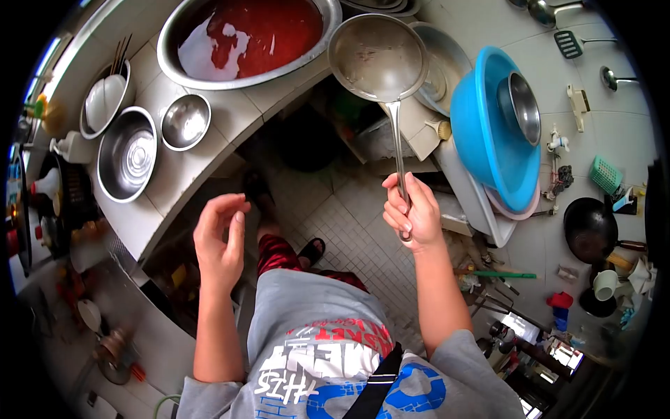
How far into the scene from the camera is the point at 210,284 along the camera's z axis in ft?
0.778

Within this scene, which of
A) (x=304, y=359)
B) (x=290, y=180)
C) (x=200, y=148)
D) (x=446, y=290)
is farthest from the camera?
(x=290, y=180)

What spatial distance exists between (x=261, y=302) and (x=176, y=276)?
461 millimetres

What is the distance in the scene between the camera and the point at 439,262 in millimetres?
310

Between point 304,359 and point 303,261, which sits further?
point 303,261

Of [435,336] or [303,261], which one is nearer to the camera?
[435,336]

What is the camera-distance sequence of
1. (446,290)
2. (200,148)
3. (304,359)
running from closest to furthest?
(304,359) → (446,290) → (200,148)

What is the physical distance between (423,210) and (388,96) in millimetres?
167

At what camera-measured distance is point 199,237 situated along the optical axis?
0.233m

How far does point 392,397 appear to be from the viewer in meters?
0.173

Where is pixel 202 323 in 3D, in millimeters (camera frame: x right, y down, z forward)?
(-200, 165, 248)

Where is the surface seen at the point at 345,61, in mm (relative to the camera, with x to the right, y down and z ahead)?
(14, -214, 246)

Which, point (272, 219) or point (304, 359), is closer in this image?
point (304, 359)

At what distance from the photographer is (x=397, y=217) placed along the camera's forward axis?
1.022ft

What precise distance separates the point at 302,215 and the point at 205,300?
965 mm

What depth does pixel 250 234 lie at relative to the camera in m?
1.163

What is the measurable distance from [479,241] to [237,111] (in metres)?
1.557

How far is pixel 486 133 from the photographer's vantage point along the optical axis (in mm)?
306

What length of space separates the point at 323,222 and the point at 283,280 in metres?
0.735

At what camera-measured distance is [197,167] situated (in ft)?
1.342

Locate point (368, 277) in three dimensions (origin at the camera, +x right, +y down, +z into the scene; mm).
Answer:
(222, 425, 1380)

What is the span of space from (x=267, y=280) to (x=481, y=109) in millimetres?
631

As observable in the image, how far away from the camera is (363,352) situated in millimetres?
279
